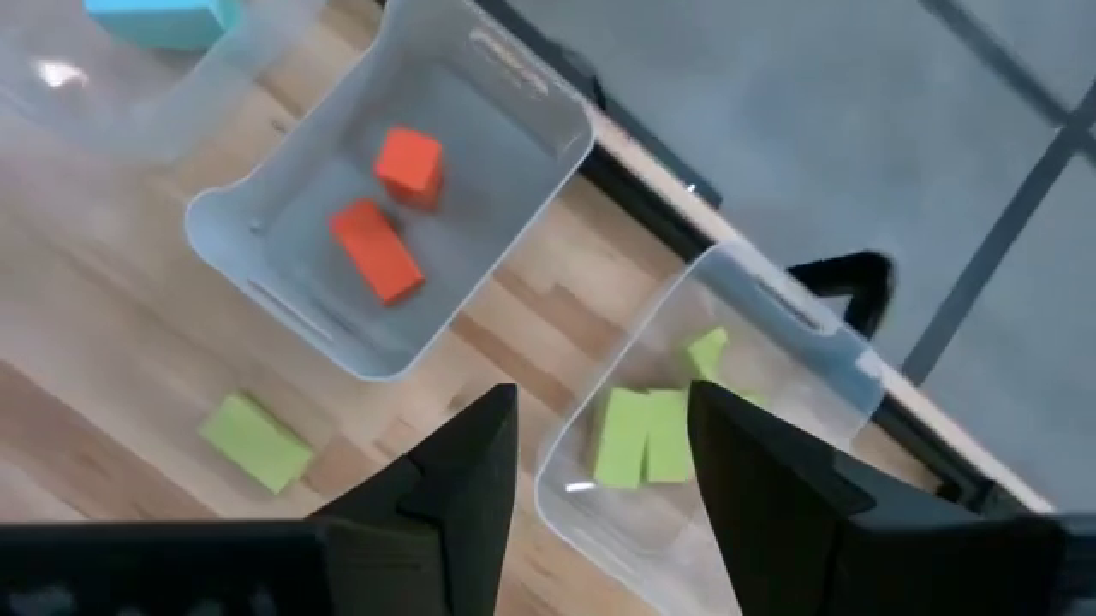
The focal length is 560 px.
Set the gripper width for the lime green bar block at (242, 430): how wide is it? (Unit: millimeters) A rough figure will do.
=> 34
Give me the range from the camera to the cube at (154, 28). (Unit: millimeters) A rough figure will do.
=> 336
What is the length of the lime green bar block at (242, 430) at its widest or tallest, whichever is longer? (Unit: millimeters) A rough figure will do.
=> 64
Give me the range from the camera to the lime green bar block at (242, 430). (Unit: millimeters) A rough figure will do.
=> 340
